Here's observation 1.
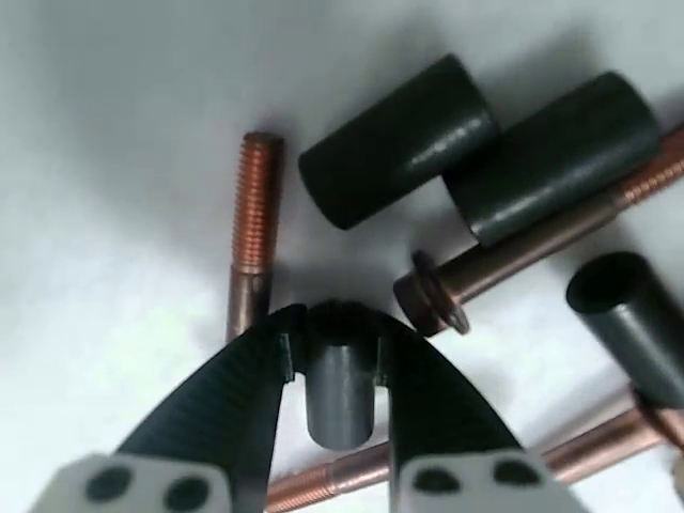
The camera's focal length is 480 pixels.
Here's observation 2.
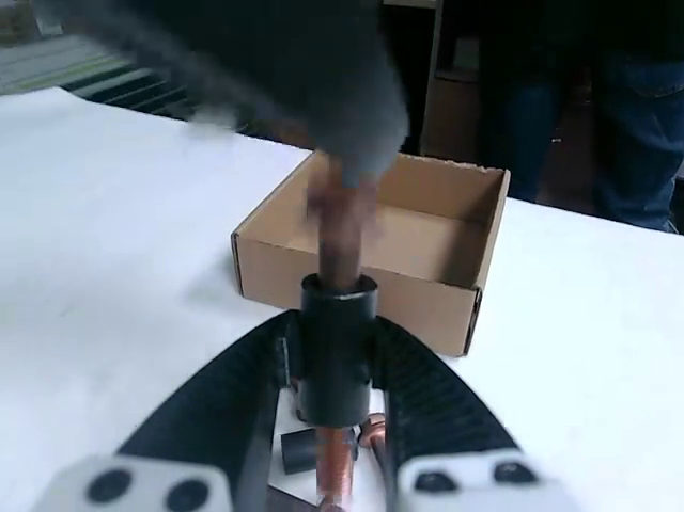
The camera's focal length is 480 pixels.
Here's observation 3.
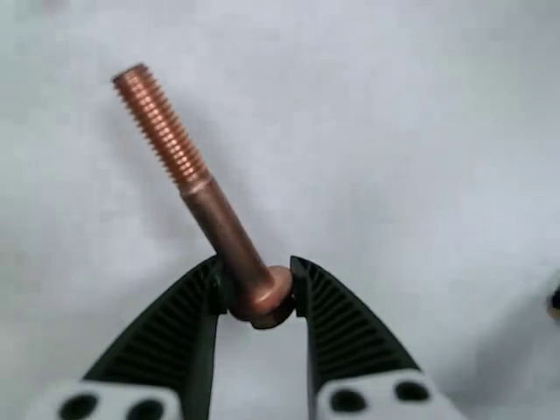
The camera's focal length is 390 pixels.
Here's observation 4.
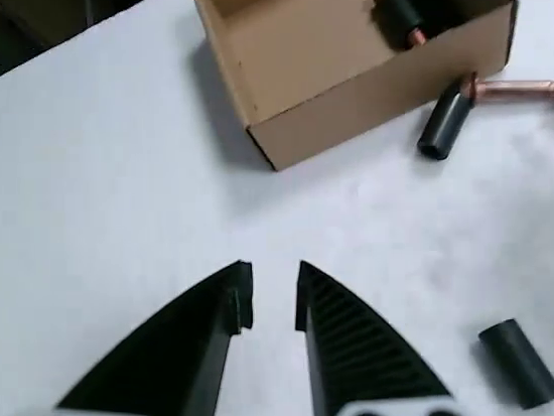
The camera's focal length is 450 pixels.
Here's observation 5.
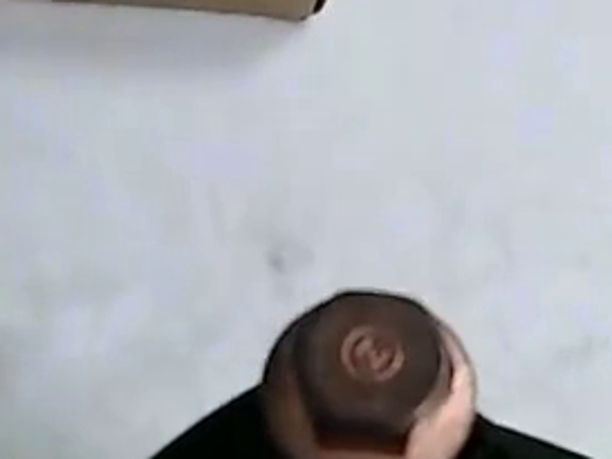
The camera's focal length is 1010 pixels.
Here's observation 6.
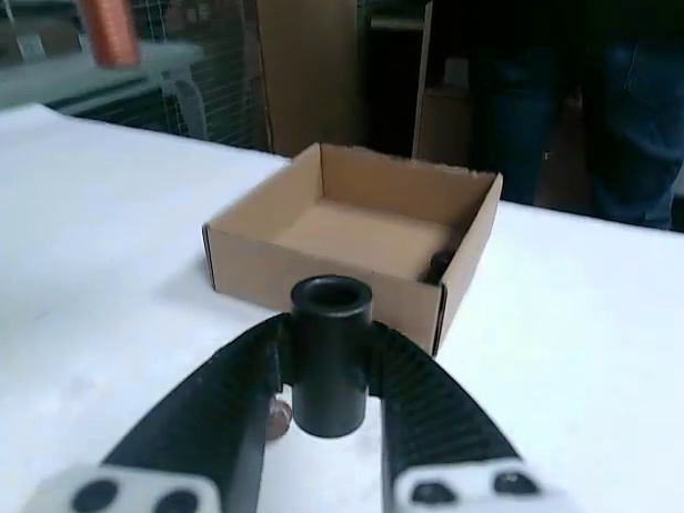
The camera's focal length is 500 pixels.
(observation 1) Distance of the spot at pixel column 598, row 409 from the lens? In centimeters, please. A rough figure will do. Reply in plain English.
It's roughly 15 cm from the lens.
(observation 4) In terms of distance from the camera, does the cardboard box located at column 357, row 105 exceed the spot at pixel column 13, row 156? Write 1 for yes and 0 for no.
0
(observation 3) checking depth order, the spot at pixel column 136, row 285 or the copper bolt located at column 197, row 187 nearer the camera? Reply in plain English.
The copper bolt located at column 197, row 187.
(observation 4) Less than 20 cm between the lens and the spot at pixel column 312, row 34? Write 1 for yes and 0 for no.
0
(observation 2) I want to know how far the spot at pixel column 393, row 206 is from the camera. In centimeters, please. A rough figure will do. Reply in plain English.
Roughly 42 cm.
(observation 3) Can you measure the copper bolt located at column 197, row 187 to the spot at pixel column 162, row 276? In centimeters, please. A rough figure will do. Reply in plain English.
roughly 6 cm
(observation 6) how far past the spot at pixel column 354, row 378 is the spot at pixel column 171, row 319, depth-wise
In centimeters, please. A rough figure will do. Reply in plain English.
18 cm farther.
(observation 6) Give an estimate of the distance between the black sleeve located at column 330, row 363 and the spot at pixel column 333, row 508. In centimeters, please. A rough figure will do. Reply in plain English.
Approximately 11 cm.
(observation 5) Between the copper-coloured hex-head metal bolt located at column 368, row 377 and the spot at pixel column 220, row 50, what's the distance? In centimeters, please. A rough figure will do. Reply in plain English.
About 20 cm apart.
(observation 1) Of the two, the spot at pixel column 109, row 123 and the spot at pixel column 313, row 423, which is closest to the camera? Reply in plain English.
The spot at pixel column 109, row 123, I think.
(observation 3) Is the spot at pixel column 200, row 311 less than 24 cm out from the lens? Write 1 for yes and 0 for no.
1
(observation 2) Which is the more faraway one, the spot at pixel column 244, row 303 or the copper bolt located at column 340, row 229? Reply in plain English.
It would be the spot at pixel column 244, row 303.
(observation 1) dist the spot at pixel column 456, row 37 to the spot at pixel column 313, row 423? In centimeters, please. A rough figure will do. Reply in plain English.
roughly 10 cm
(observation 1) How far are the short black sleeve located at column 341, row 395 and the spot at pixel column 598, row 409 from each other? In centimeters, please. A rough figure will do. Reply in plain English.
About 8 cm, straight-line.
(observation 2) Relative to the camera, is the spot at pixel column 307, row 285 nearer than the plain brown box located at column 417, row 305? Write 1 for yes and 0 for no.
1
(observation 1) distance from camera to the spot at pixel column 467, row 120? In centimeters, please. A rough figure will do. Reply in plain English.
That's 9 cm.
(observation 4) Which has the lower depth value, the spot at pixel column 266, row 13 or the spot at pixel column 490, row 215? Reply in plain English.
That's the spot at pixel column 490, row 215.
